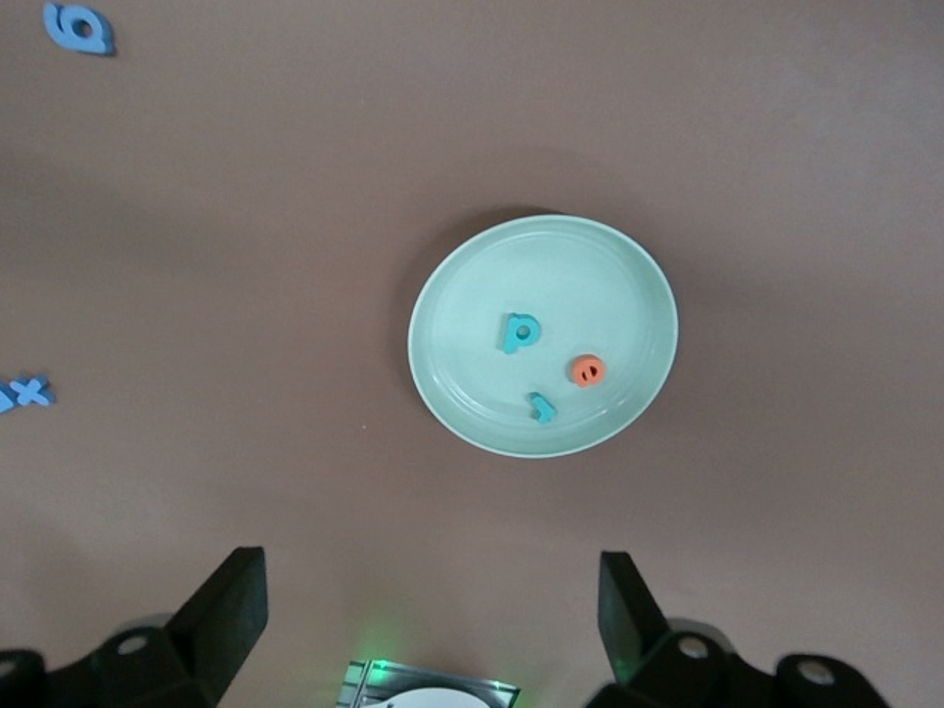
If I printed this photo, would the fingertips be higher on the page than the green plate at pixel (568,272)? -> no
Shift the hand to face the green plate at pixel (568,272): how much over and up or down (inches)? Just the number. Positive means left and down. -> [-3.2, -3.6]
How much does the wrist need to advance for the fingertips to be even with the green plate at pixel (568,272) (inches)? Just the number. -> 10.4
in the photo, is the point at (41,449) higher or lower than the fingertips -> higher
